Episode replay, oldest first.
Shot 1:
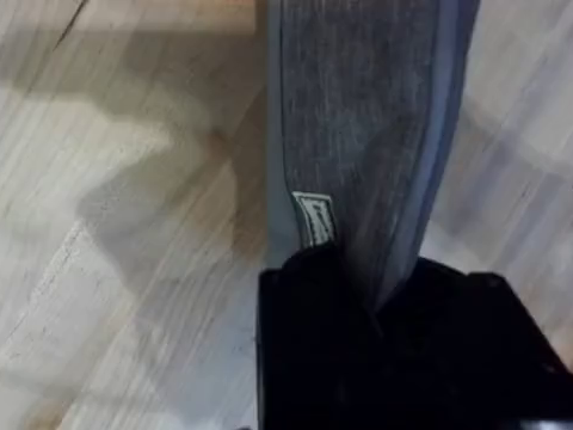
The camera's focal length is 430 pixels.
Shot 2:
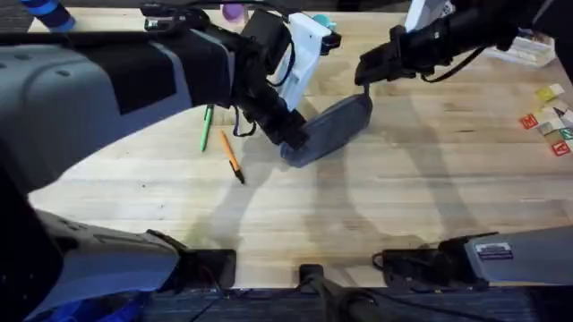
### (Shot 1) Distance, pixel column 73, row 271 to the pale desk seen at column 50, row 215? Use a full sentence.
From pixel column 73, row 271 to the pale desk seen at column 50, row 215 it is 30 millimetres.

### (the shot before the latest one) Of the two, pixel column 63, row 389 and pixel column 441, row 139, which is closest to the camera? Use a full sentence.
Comparing pixel column 63, row 389 with pixel column 441, row 139, the nearer to the camera is pixel column 441, row 139.

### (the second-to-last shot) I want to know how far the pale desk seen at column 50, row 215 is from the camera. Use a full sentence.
Relative to the camera, the pale desk seen at column 50, row 215 sits at a depth of 202 millimetres.

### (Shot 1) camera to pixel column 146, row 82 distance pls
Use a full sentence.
Measured from the camera, pixel column 146, row 82 is 208 millimetres away.

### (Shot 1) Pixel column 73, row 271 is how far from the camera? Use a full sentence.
From where the picture was taken, pixel column 73, row 271 is about 210 millimetres away.

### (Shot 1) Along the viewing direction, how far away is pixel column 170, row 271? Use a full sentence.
Looking through the camera, pixel column 170, row 271 is about 227 millimetres away.

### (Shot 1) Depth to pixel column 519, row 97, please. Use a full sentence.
The camera is separated from pixel column 519, row 97 by 283 millimetres.

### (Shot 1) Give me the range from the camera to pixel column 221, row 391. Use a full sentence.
Relative to the camera, pixel column 221, row 391 sits at a depth of 248 millimetres.

